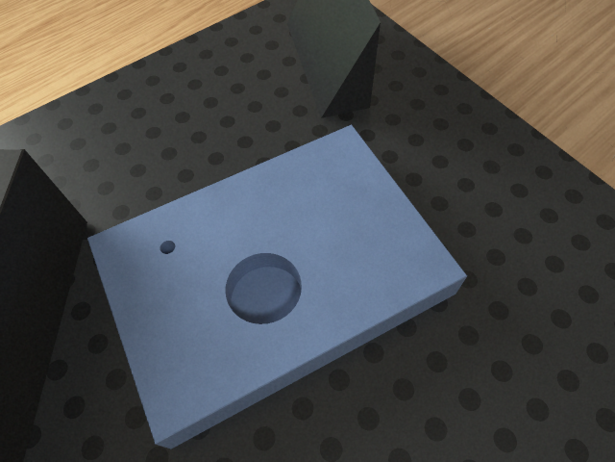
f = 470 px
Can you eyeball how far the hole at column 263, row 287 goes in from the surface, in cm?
1.9

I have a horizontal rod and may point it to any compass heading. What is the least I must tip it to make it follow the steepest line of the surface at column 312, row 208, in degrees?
0

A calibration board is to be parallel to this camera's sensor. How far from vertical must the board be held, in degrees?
61

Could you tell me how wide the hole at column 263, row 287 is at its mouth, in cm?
4.2

